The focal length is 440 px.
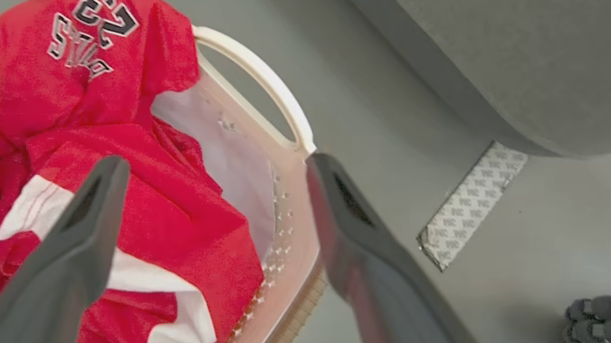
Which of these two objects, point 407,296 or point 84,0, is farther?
point 84,0

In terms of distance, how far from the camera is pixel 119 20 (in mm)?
254

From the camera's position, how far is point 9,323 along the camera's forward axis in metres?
0.058

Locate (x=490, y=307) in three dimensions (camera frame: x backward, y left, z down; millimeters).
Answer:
(-499, -180, 134)

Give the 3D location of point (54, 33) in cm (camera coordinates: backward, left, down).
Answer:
(-23.5, 14.8, -8.2)

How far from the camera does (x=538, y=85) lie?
0.376 m

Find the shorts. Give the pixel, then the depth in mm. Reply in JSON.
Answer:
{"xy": [163, 266], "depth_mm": 264}

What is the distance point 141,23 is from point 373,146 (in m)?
0.296

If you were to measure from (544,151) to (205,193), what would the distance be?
31.2 centimetres

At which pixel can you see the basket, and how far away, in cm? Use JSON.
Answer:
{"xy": [253, 69], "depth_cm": 26.6}

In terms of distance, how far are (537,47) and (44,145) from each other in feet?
1.164

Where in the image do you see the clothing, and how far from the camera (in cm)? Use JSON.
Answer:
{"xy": [171, 213], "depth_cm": 29.1}

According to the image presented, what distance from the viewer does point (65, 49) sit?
0.800ft

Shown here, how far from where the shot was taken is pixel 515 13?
344 mm

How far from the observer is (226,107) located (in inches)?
12.14

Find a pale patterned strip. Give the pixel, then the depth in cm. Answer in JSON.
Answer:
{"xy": [470, 204], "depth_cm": 51.8}

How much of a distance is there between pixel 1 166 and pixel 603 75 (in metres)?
0.410

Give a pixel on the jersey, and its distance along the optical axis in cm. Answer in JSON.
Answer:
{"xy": [80, 58], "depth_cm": 25.7}

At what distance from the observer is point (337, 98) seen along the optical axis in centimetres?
48.8

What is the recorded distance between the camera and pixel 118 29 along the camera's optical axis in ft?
0.837

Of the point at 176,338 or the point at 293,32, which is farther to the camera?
the point at 293,32
